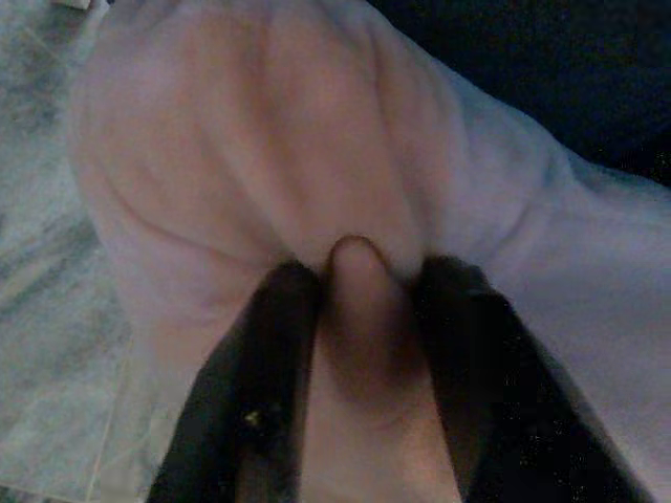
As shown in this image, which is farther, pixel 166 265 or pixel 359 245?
pixel 166 265

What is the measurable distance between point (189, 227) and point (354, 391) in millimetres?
54

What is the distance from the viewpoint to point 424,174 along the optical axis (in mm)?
88

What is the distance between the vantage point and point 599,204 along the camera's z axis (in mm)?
104

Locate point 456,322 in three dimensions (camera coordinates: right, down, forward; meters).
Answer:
(0.020, 0.012, 0.072)

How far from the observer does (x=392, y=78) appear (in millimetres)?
82

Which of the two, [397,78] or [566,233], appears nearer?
[397,78]

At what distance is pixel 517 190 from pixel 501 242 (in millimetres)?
13

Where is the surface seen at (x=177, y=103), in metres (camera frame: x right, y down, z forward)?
(-0.032, -0.030, 0.085)

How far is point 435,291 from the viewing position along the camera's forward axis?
7.8 cm

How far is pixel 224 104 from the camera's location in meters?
0.080

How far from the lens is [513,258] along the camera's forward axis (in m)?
0.103

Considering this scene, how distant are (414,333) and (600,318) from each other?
0.050 meters

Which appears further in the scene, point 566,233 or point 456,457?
point 566,233

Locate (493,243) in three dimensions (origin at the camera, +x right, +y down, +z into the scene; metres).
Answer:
(0.036, -0.002, 0.099)

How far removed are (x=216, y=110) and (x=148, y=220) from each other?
0.040 metres

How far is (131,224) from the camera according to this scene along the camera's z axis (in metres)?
0.110

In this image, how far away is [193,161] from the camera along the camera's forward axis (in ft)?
0.296

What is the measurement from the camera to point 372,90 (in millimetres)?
80

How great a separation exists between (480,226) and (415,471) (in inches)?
2.21

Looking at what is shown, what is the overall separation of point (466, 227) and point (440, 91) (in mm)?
30
